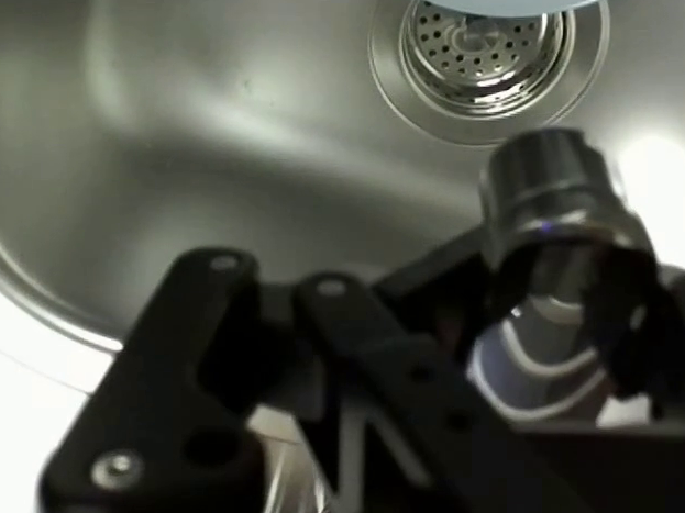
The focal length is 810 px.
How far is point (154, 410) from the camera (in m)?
0.094
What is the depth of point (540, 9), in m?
0.338
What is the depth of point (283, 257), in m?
0.408
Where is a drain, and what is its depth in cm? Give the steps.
Pixel: (479, 75)
Edges: (372, 61), (594, 77)
Span in the image = sqrt((594 - 372)^2 + (77 - 61)^2) = 223 px
True span: about 11.8 cm
Depth = focal length * true span / span in the image = 810 * 11.8 / 223 = 42.9 cm
